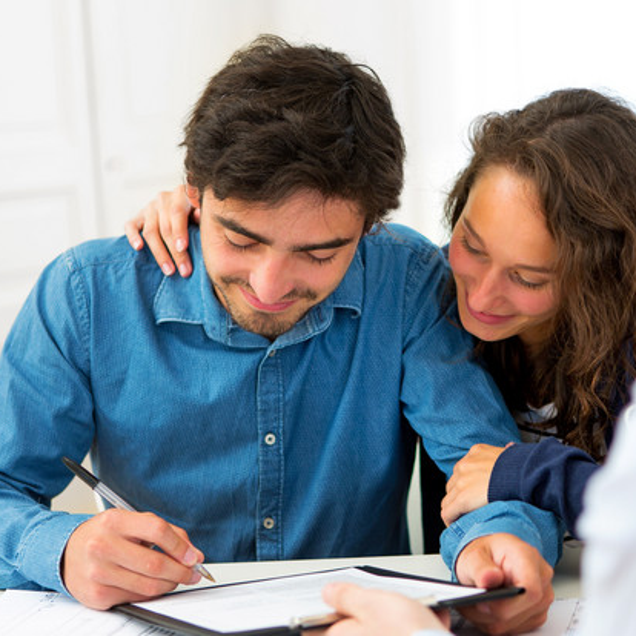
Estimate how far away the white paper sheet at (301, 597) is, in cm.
111.7
